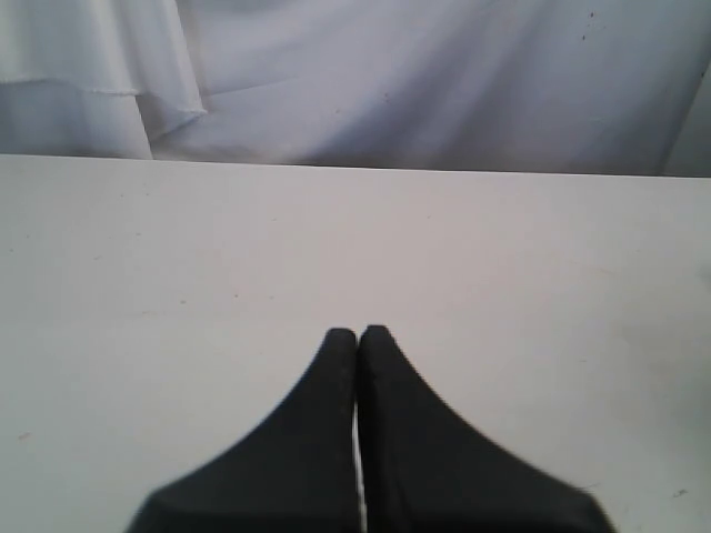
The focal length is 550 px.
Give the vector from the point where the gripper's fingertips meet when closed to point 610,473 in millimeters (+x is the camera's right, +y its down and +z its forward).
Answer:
(146, 102, 199)

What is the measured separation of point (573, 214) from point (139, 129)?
619 mm

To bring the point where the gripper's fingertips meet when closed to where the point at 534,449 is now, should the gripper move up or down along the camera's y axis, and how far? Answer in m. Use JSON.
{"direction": "down", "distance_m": 0.093}

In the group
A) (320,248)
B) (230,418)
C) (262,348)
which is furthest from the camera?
(320,248)

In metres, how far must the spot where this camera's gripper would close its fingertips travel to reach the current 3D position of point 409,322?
0.317

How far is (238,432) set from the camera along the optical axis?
1.113ft

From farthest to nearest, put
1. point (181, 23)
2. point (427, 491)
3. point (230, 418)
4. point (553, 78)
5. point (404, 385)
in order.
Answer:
point (553, 78), point (181, 23), point (230, 418), point (404, 385), point (427, 491)

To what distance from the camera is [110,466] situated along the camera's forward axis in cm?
31.8

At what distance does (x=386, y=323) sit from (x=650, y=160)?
665 mm

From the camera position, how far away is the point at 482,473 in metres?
0.063

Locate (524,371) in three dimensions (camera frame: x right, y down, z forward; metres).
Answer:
(0.121, 0.091, 0.387)

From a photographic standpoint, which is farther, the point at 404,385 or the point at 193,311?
the point at 193,311

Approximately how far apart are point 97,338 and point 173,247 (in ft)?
0.430

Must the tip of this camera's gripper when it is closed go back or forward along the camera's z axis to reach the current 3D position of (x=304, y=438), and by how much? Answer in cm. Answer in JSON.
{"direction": "back", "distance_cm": 4.7}

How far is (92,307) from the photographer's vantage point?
44.4cm

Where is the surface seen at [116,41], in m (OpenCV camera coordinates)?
(-0.321, -0.271, 0.746)

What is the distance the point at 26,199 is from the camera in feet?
1.989

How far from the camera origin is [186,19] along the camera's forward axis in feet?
2.461

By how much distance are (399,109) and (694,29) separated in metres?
0.428

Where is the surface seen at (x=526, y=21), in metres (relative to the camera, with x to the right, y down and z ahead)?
(0.240, -0.307, 0.767)

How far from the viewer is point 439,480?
0.200 feet

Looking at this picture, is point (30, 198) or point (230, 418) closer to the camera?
point (230, 418)

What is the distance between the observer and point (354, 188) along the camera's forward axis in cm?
64.1

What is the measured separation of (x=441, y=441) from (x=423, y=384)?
0.017 metres

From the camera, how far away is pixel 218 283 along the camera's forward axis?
0.473m

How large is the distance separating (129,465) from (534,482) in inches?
12.43
